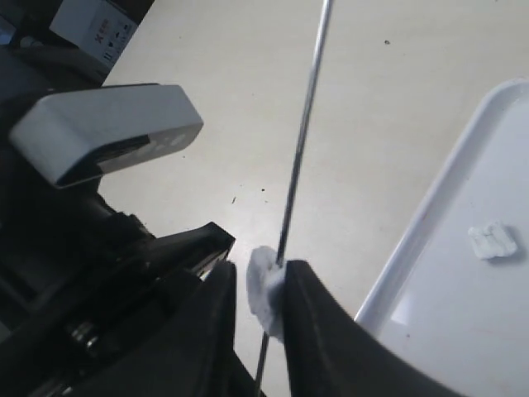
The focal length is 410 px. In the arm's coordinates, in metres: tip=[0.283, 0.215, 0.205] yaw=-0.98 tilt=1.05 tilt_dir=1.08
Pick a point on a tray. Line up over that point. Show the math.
Tray: at (464, 314)
Going straight down, the gripper lands at: (467, 360)
Offset right in the picture: about 0.004 m
Offset up in the picture: about 0.030 m
Picture right, in the arm's axes = (cos(yaw), sin(yaw)) = (cos(-0.98), sin(-0.98)) = (0.557, -0.830)
Picture up, in the arm's axes = (-sin(yaw), cos(yaw)) = (0.830, 0.557)
Move = offset right * picture right + offset up * picture up = 0.004 * (0.557, -0.830) + 0.030 * (0.830, 0.557) = (0.027, 0.013) m
Goal = tip + move = (0.283, 0.215) + (0.027, 0.013) = (0.310, 0.228) m
Length of the move = sqrt(0.027^2 + 0.013^2) = 0.030 m
Lined up before moving (within 0.02 m)? 0.030 >= 0.02, so no
